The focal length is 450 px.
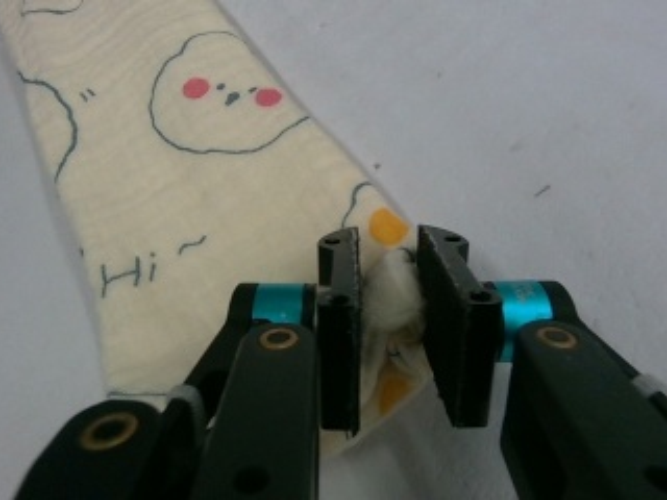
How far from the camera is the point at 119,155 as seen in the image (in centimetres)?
14.9

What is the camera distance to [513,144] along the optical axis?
119mm

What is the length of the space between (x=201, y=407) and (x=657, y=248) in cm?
10.0

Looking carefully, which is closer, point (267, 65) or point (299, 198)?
point (299, 198)

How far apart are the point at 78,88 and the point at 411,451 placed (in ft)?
0.556

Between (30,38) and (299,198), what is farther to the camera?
(30,38)

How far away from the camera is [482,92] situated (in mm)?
128

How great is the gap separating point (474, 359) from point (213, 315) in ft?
0.200

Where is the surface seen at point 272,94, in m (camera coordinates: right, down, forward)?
(-0.019, -0.047, 0.138)

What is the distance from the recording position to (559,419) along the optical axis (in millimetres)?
53

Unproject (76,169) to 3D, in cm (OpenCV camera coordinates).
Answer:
(-8.7, -2.7, 15.4)

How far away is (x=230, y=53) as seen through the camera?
0.510 feet

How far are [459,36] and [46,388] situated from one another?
0.163 m

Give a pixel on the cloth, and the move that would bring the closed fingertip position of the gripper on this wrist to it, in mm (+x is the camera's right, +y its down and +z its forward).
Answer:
(190,188), offset (-51, -24, 17)

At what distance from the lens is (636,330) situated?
9.4cm

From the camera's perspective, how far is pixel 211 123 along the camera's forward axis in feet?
0.458

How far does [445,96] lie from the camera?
13.1 cm
